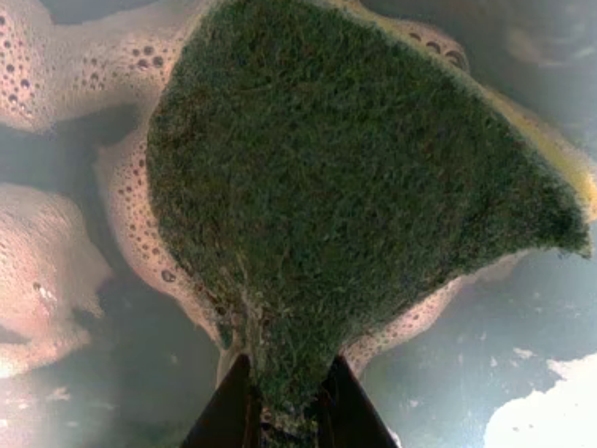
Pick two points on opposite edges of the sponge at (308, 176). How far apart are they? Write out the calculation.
True span ≈ 5.7 cm
Edge pixels: (176, 260), (467, 76)
Apparent span = √((467 - 176)² + (260 - 76)²) = 344 px
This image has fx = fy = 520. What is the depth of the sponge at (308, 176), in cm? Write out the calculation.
Depth = focal length × true span / apparent span = 520 × 5.7 / 344 = 8.6 cm
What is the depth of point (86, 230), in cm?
8.7
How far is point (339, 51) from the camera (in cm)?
8.0
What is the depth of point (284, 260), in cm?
8.3
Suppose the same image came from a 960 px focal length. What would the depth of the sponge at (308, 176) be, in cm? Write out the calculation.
Depth = focal length × true span / apparent span = 960 × 5.7 / 344 = 15.9 cm
